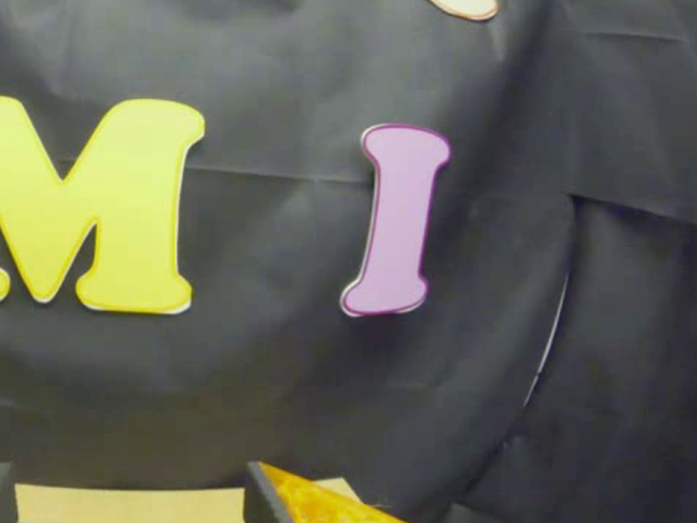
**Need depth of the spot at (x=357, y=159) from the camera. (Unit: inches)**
~25.4 inches

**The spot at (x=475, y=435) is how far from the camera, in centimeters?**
~87.5 centimeters

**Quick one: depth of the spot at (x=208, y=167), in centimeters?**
~55.8 centimeters

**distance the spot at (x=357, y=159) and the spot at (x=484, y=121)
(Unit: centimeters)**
~26.2 centimeters

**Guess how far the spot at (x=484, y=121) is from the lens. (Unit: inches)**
~29.0 inches

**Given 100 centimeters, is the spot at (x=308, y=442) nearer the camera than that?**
Yep

